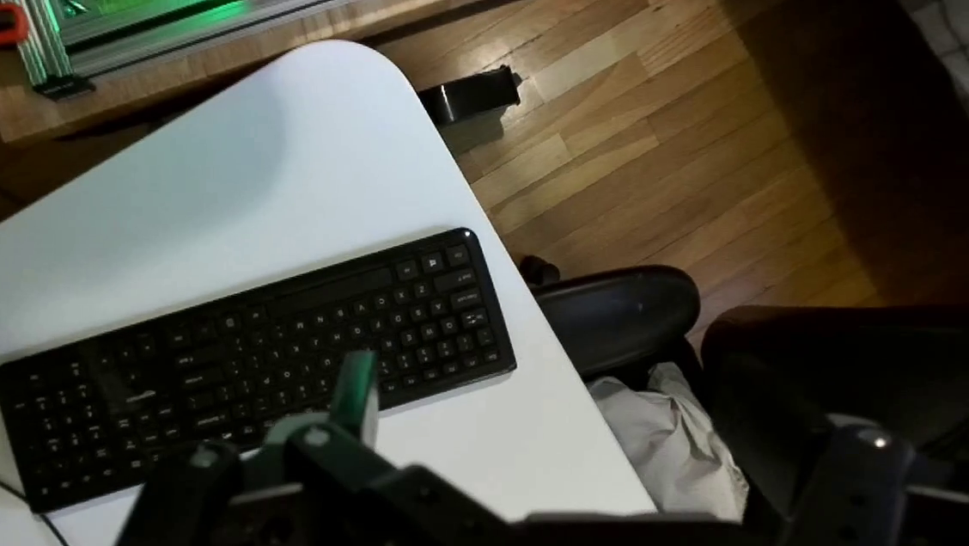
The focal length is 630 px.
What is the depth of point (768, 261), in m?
1.40
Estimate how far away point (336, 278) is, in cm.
56.6
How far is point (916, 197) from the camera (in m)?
1.40
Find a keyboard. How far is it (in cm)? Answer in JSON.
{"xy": [248, 371], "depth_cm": 56.4}
